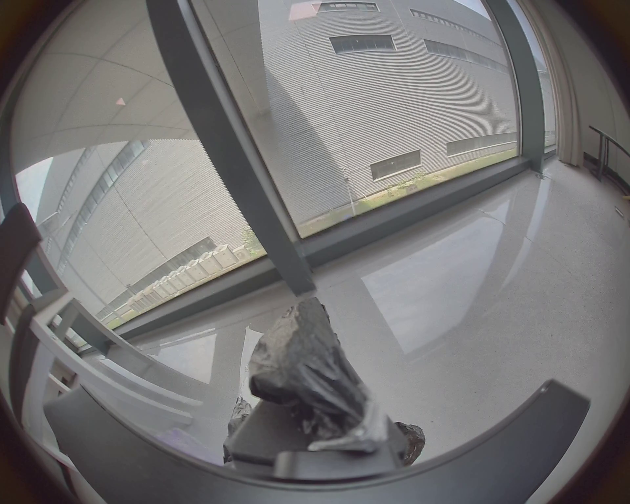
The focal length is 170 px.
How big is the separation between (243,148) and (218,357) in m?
0.505

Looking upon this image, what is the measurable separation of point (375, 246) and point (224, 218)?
454 mm

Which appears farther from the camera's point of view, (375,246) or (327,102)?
(375,246)

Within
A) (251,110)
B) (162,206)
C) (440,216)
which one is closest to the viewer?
(251,110)

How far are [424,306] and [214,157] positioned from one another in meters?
0.493

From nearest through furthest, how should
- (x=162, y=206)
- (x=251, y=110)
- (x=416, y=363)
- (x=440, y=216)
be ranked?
(x=416, y=363) < (x=251, y=110) < (x=162, y=206) < (x=440, y=216)

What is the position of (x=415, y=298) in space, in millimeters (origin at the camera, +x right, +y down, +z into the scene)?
(221, 100, 330)

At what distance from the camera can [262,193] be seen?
296mm

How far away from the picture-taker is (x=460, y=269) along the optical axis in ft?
1.072

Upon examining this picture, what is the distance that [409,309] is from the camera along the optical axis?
12.54 inches

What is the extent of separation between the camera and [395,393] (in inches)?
8.50

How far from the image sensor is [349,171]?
44.8cm

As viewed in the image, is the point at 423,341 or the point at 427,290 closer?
the point at 423,341

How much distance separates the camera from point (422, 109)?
0.362m

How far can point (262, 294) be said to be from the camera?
0.519 m

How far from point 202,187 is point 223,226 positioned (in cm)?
13.0

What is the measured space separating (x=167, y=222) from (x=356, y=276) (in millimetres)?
586

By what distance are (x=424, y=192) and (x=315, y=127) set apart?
41.3cm

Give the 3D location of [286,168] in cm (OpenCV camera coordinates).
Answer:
(-7.3, -21.8, 41.4)

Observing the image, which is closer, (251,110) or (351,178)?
(251,110)

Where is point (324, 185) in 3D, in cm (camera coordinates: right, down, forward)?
(2.8, -18.7, 45.9)

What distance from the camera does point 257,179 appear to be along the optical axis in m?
0.280

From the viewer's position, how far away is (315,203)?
483 millimetres
